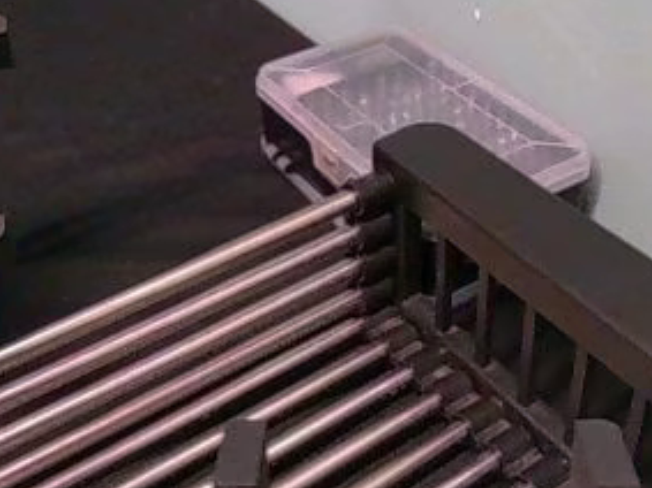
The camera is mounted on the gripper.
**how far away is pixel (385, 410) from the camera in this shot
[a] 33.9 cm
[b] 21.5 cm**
[a] 33.9 cm

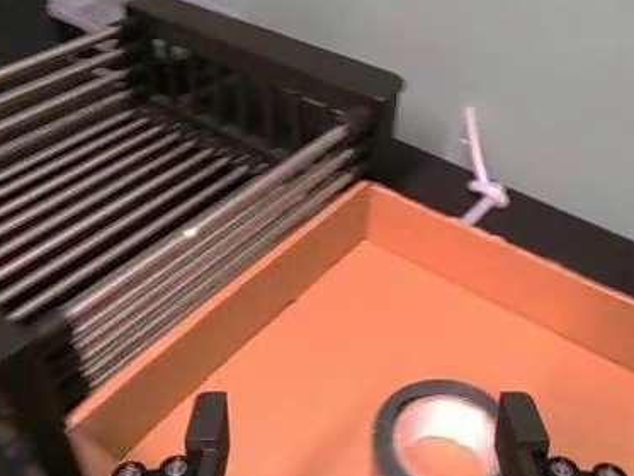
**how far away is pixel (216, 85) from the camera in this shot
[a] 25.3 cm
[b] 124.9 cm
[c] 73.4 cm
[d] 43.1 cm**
[d] 43.1 cm

